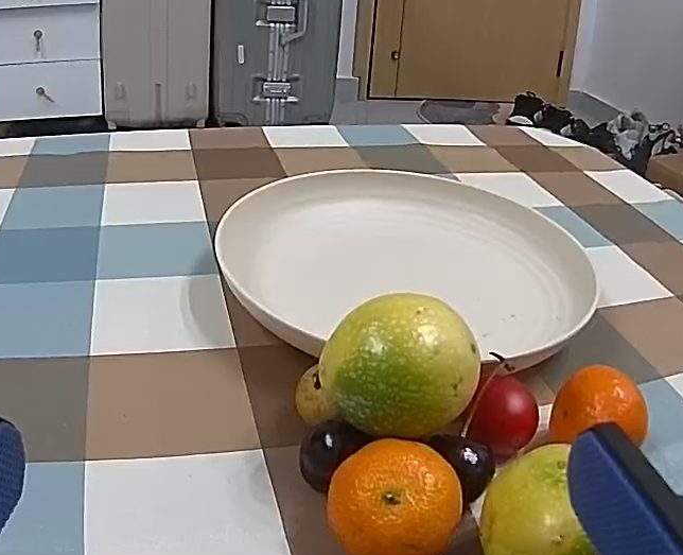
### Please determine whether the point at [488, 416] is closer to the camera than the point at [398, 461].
no

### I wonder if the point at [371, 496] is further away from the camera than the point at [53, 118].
no

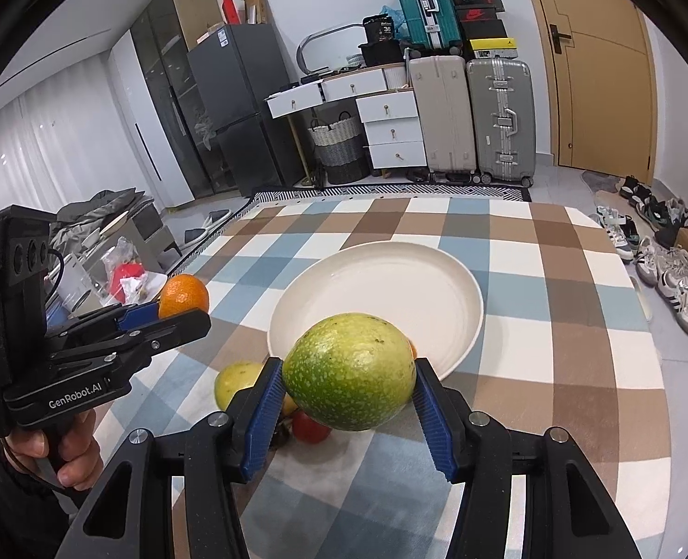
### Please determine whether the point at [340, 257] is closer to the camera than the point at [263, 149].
yes

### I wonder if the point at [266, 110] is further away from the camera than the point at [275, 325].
yes

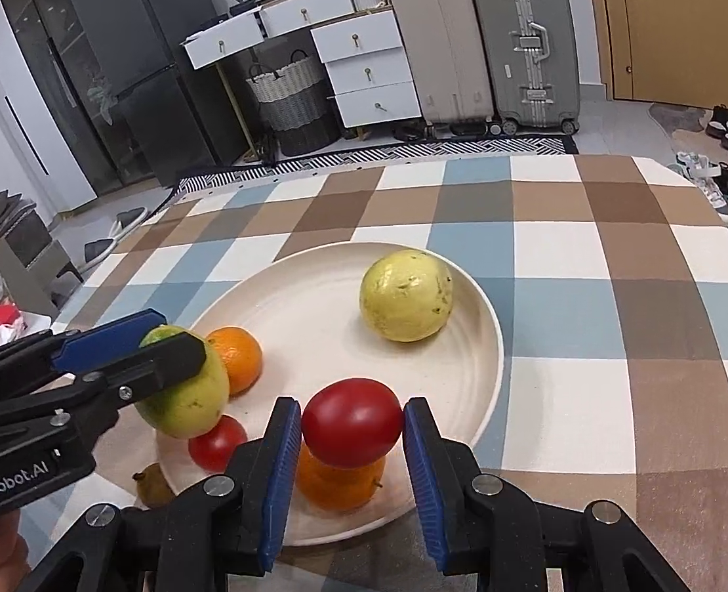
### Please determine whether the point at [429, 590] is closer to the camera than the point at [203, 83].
yes

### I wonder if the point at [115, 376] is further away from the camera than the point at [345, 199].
no

